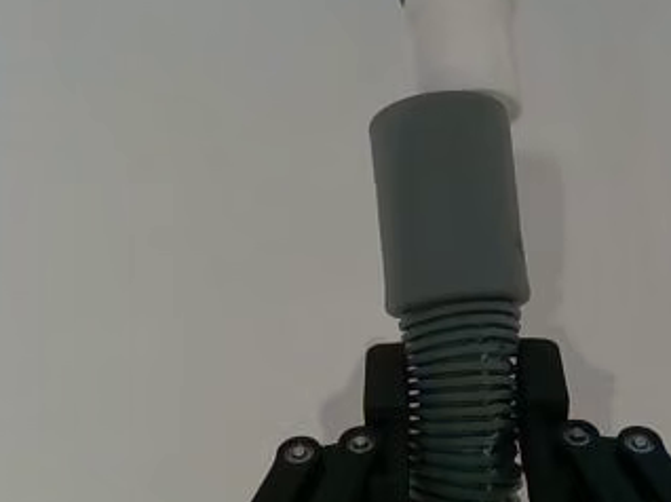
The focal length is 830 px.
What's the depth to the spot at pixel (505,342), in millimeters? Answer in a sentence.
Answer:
The spot at pixel (505,342) appears at a camera distance of 159 millimeters.
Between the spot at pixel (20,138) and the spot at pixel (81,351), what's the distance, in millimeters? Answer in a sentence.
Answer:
distance from the spot at pixel (20,138) to the spot at pixel (81,351) is roughly 66 millimeters
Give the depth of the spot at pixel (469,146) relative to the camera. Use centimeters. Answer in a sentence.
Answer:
The camera is separated from the spot at pixel (469,146) by 16.4 centimeters.
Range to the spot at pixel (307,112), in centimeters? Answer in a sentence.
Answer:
The distance between the lens and the spot at pixel (307,112) is 25.6 centimeters.
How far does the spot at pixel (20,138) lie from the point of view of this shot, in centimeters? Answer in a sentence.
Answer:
The distance from the camera to the spot at pixel (20,138) is 24.6 centimeters.
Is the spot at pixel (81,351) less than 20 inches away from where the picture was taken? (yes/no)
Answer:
yes
